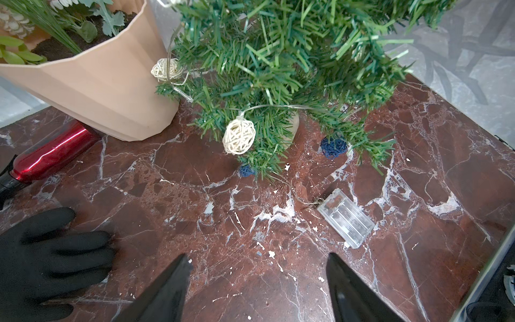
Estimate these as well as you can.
Q: Approach-axis distance from fingertips to the black glove, please.
A. 0.097 m
B. 0.056 m
C. 0.032 m
A: A
Q: need to line up on the black glove, how much each way
A. right 0.284 m, then down 0.144 m
B. left 0.284 m, then down 0.144 m
C. right 0.284 m, then up 0.144 m
D. left 0.284 m, then up 0.144 m
A: B
Q: fingertips to the red spray bottle under 0.6 m?
A. Yes
B. No
A: A
